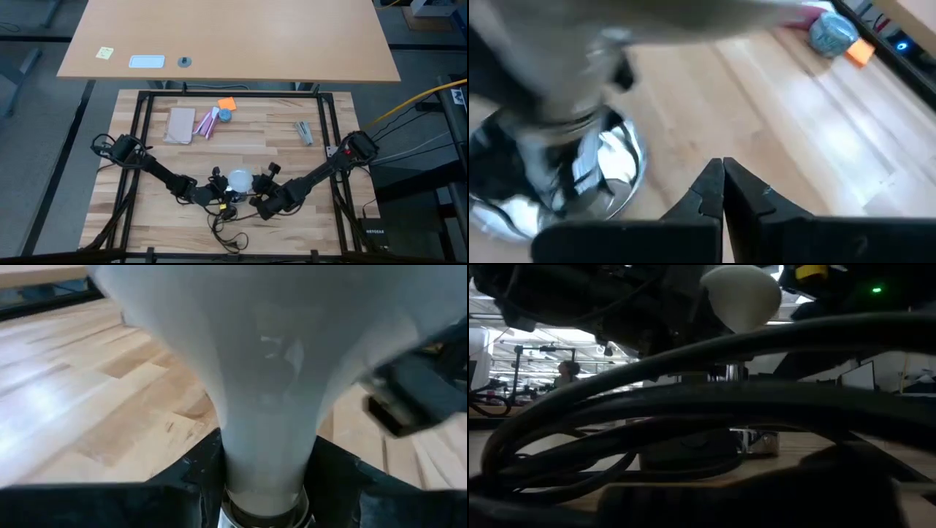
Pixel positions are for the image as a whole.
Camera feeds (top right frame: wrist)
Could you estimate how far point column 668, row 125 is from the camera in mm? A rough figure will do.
About 206 mm from the camera.
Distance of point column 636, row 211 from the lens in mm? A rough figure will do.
Its depth is about 160 mm.
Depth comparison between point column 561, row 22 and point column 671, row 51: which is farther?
point column 671, row 51
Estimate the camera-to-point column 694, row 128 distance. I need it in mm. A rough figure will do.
It's 211 mm away.
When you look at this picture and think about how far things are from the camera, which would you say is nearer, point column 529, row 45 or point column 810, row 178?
Point column 529, row 45 is the nearer one.
